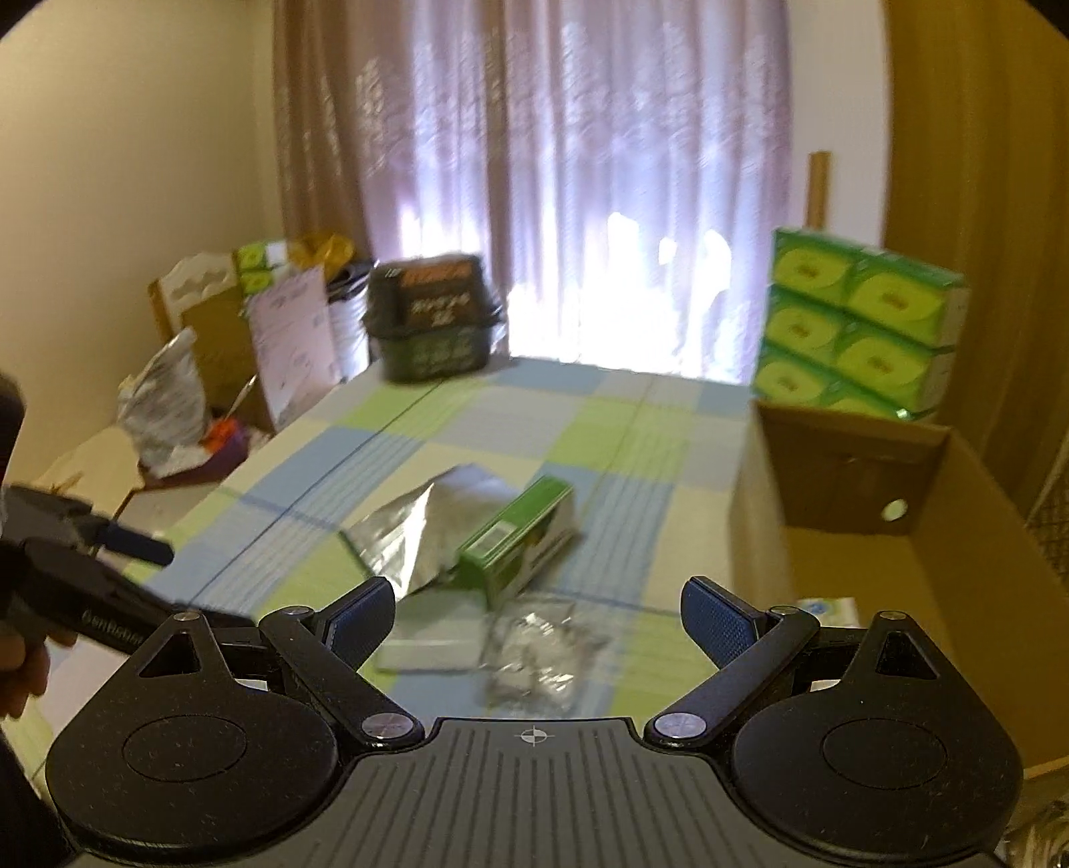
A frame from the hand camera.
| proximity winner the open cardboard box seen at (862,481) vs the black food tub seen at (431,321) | open cardboard box |
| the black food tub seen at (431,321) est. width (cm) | 19.6 |
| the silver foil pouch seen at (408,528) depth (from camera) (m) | 0.371 |
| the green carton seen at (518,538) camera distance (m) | 0.366 |
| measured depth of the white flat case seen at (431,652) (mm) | 339 |
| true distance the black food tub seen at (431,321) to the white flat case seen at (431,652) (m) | 0.465 |
